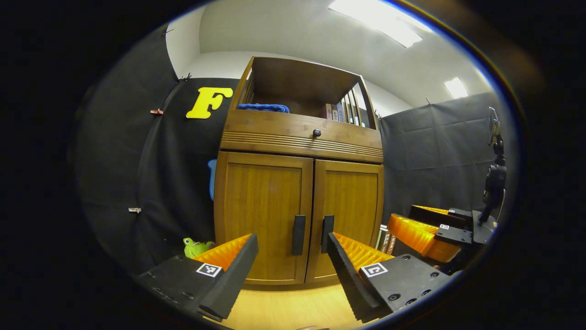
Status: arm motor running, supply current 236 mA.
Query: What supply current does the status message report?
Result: 236 mA
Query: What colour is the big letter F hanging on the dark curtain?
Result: The letter F is yellow.
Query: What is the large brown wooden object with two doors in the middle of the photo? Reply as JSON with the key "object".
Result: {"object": "cabinet"}
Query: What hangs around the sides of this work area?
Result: Dark fabric curtains
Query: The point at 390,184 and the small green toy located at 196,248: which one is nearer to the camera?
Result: the small green toy located at 196,248
